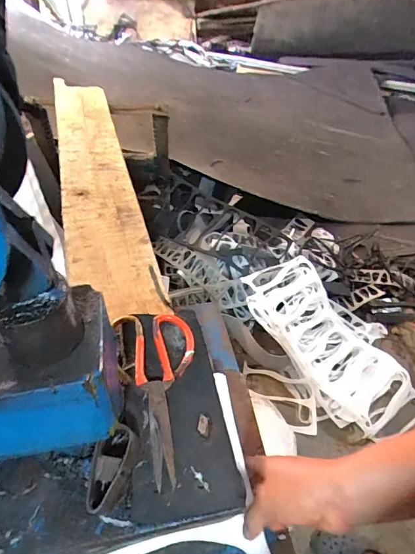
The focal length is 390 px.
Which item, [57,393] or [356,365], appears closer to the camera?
[57,393]

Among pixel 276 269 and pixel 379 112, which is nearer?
pixel 276 269

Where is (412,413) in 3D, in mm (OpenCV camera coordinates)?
(725, 482, 1360)

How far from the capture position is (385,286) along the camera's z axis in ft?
5.245

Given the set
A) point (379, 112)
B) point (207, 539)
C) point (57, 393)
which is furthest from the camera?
point (379, 112)

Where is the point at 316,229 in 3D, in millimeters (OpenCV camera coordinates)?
(508, -223, 1794)

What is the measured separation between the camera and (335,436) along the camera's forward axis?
4.170 feet

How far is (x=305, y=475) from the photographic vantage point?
1.179ft

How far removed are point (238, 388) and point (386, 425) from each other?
0.927 metres

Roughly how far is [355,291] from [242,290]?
19.64 inches

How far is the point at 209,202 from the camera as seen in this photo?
1798 mm

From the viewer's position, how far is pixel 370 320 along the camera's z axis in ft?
5.164

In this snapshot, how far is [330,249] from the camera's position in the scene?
171.2 centimetres

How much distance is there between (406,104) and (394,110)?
134 mm

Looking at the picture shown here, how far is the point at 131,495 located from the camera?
37.4 cm

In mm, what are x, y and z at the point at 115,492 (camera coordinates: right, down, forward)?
(-90, 211, 376)

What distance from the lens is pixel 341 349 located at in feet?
4.710

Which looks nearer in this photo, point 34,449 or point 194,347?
point 34,449

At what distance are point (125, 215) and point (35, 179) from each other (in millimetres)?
816

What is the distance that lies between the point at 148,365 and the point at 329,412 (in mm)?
1035

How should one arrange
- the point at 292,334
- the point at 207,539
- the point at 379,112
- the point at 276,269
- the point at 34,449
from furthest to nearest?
1. the point at 379,112
2. the point at 276,269
3. the point at 292,334
4. the point at 207,539
5. the point at 34,449

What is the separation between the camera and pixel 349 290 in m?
1.637

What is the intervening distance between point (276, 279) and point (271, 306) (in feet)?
0.417
